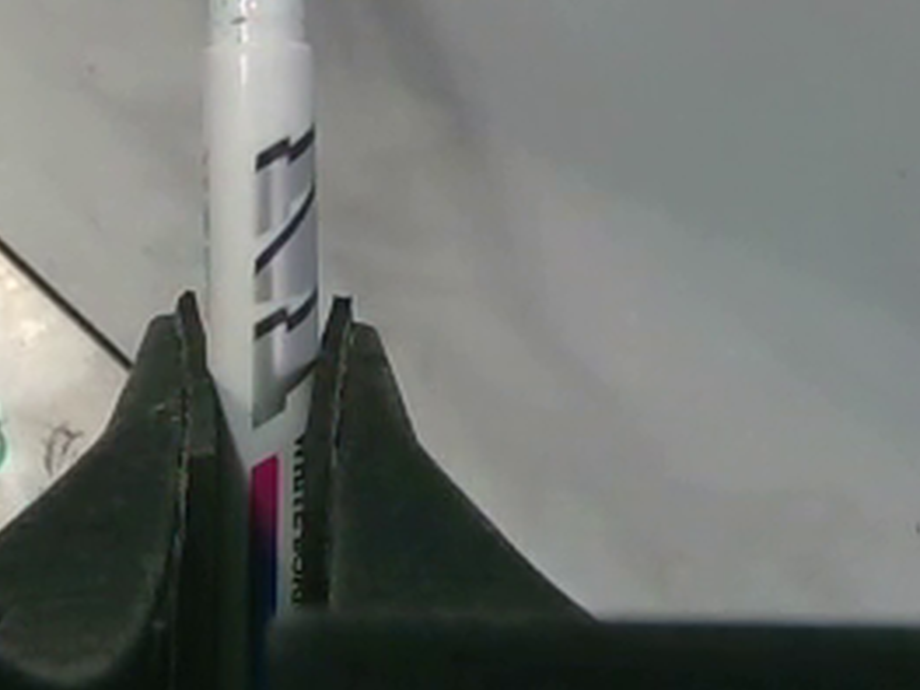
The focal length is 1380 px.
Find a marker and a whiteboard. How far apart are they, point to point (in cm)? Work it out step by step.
Marker: pixel (257, 22), depth ≈ 12.0 cm
Whiteboard: pixel (886, 33), depth ≈ 10.5 cm
Offset in the image plane ≈ 4.9 cm
Depth offset = 12.0 - 10.5 = 1.5 cm
Total distance = sqrt(offset in the image plane^2 + depth offset^2) = sqrt(4.9^2 + 1.5^2) = 5.1 cm
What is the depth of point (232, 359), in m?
0.119
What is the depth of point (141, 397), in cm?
11.3
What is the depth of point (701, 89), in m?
0.125
